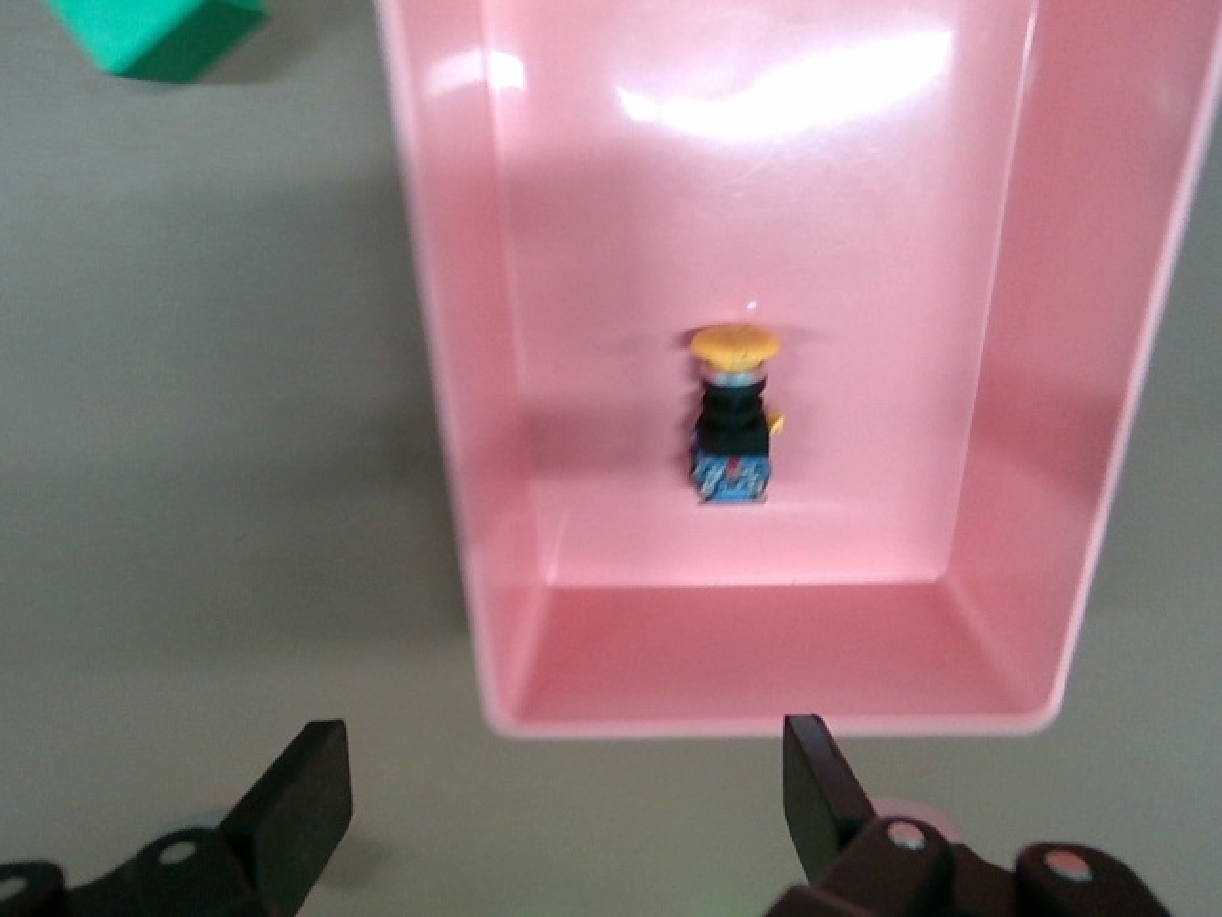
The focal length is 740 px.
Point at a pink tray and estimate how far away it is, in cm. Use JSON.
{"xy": [940, 190], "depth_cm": 31.8}
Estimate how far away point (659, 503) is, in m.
0.389
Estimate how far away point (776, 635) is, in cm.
36.9
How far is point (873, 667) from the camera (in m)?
0.346
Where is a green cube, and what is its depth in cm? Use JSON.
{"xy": [142, 39], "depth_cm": 26.5}
